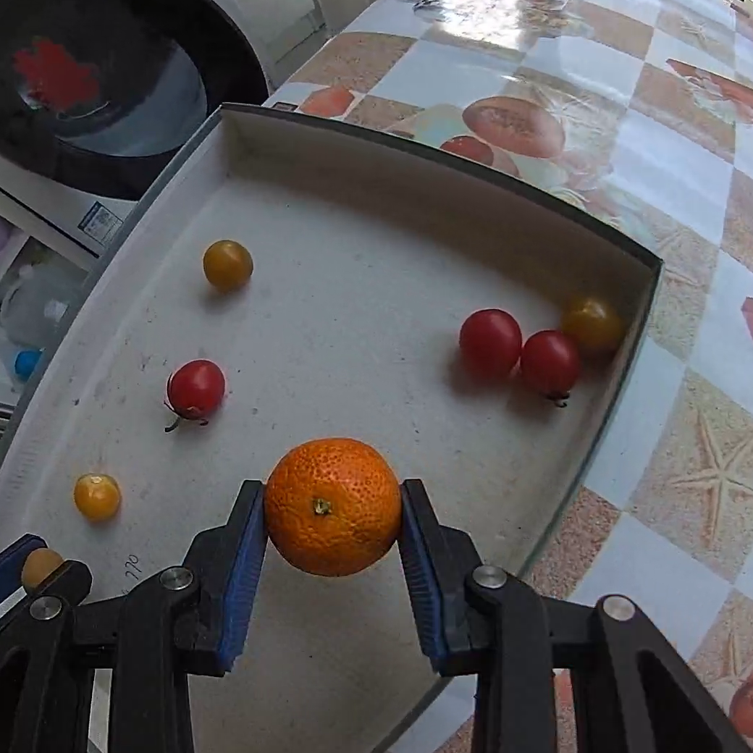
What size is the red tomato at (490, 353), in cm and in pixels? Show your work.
True size ≈ 2.3 cm
Endpoints: (490, 309), (490, 379)
Size in the image = 379 − 309 = 70 px
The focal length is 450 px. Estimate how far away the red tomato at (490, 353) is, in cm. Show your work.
Distance = focal length × true size / size in the image = 450 × 2.3 / 70 = 14.8 cm
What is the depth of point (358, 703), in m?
0.135
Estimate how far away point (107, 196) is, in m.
0.686
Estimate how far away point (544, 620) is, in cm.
6.1
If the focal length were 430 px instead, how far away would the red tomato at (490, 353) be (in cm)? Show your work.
Distance = focal length × true size / size in the image = 430 × 2.3 / 70 = 14.1 cm
